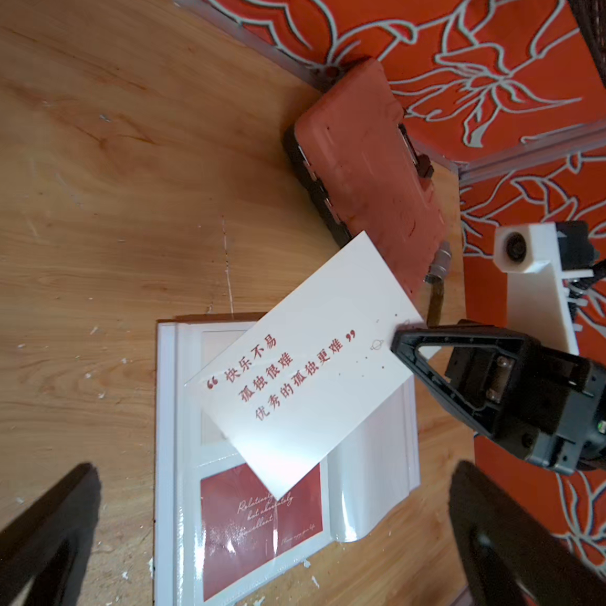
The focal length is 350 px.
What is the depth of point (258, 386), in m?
0.223
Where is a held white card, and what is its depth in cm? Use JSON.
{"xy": [309, 358], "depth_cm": 22.8}
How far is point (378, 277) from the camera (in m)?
0.236
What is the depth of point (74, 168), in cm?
27.0
